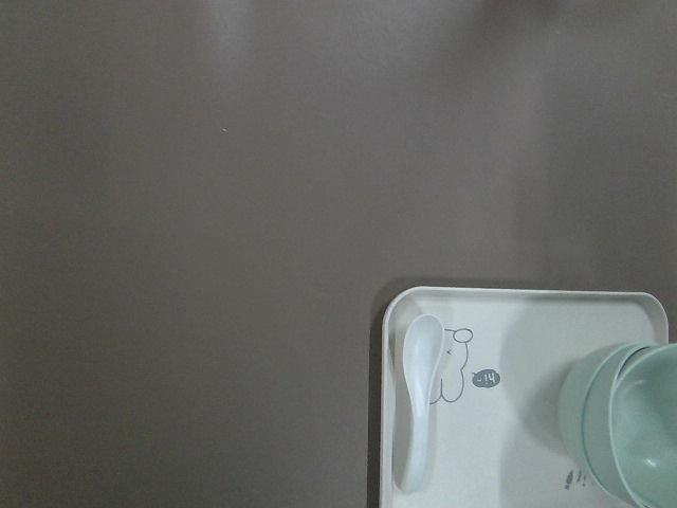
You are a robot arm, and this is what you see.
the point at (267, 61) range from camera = 39.0 centimetres
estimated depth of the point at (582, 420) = 39.8 centimetres
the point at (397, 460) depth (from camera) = 40.1 centimetres
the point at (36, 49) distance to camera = 34.0 centimetres
